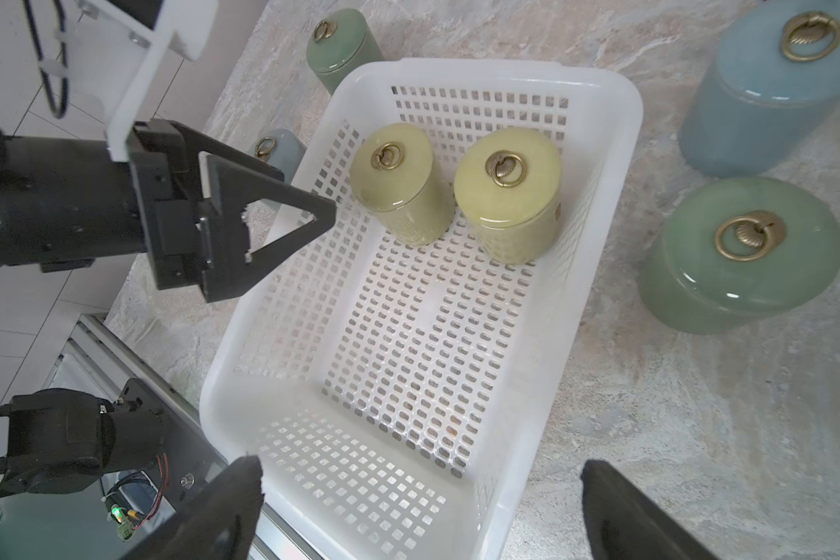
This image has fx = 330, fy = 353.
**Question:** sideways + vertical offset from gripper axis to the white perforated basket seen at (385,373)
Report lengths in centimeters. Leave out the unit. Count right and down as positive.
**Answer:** (-3.9, 15.4)

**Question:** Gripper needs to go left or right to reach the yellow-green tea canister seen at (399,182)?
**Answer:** left

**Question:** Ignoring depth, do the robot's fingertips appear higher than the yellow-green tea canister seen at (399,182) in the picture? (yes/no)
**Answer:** No

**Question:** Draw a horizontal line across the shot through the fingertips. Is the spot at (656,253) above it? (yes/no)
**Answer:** Yes

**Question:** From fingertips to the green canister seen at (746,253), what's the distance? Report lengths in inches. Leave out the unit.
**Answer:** 8.5

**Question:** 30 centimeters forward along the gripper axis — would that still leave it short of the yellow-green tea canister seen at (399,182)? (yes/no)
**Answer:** No

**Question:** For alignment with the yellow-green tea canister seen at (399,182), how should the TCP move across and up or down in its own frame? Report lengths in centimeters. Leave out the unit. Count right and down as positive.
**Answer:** (-2.1, -2.8)

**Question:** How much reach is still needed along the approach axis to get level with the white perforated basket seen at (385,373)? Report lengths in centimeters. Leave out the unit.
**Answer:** 21.3

